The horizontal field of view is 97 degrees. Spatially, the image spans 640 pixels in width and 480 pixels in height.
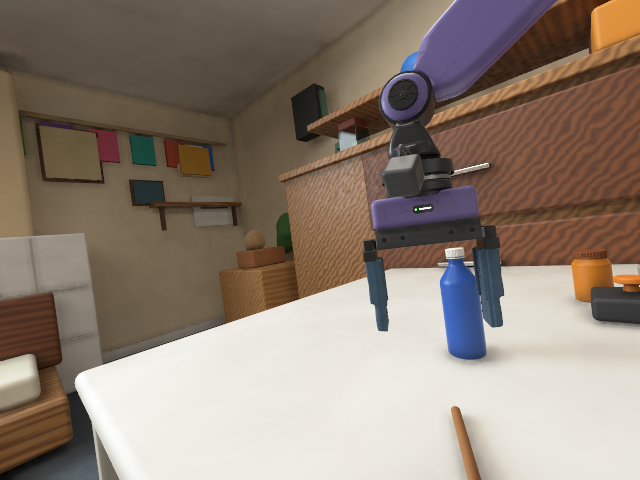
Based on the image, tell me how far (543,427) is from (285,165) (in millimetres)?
3444

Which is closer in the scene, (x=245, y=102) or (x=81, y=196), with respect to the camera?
(x=81, y=196)

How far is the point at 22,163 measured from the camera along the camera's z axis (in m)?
2.403

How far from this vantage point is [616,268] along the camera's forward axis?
1052 mm

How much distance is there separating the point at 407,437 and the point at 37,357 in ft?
9.265

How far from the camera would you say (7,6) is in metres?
2.037

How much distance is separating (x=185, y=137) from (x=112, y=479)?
12.517ft

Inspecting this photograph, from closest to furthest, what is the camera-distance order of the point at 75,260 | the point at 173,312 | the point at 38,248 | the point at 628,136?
the point at 628,136, the point at 38,248, the point at 75,260, the point at 173,312

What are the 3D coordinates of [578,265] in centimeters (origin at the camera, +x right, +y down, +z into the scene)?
(66.7, 6.6, 73.6)

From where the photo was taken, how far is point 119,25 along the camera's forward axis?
2324 mm

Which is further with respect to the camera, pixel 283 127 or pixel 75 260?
pixel 283 127

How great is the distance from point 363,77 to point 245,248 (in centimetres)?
277.0

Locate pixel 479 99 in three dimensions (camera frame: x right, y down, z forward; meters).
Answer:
(0.772, -0.680, 1.382)

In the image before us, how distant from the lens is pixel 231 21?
2430mm

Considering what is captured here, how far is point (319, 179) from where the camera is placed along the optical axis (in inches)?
86.97

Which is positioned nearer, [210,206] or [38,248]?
[38,248]

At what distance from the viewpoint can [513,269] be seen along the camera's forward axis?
4.190 feet

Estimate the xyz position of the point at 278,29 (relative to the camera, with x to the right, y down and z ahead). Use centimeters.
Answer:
(-37.6, -191.0, 259.0)

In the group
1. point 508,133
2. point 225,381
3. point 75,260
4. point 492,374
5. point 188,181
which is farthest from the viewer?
point 188,181

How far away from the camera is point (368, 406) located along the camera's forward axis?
0.416 m

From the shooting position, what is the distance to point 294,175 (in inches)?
91.54

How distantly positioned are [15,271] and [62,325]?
526 mm

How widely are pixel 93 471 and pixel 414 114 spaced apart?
2.082 metres
